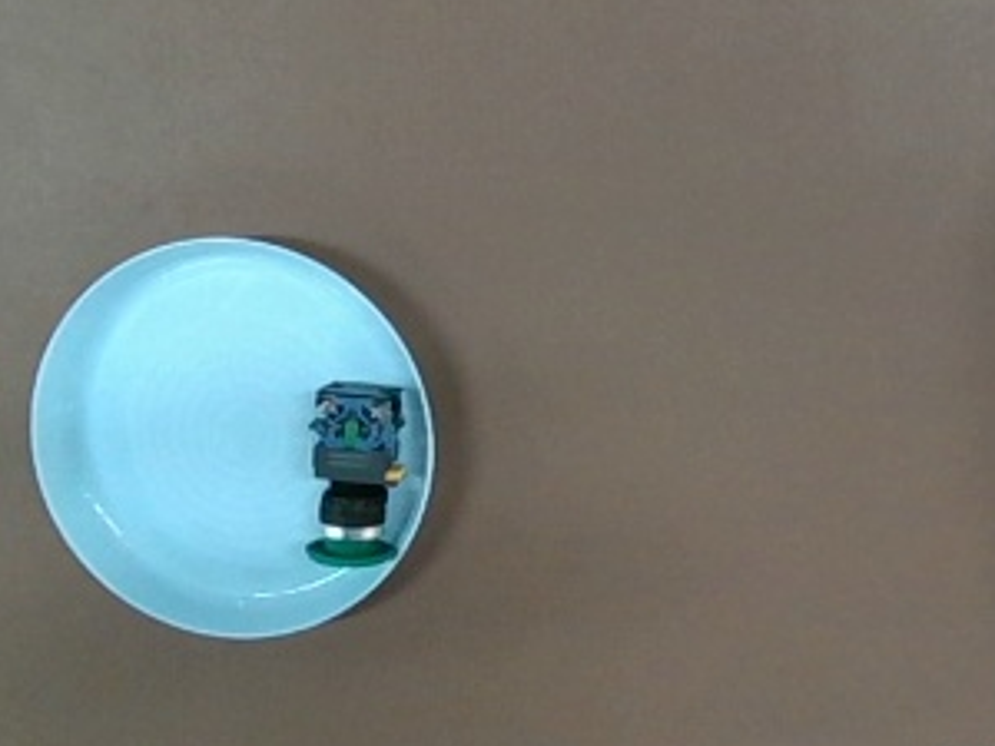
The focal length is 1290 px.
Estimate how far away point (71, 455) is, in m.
0.593
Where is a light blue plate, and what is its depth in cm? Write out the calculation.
Pixel: (180, 376)
Edges: (232, 240), (232, 634)
Apparent span = 634 - 240 = 394 px
True span ≈ 18.3 cm
Distance from the camera = focal length · true span / apparent span = 1290 · 18.3 / 394 = 59.9 cm
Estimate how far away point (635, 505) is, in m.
0.589
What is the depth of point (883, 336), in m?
0.572
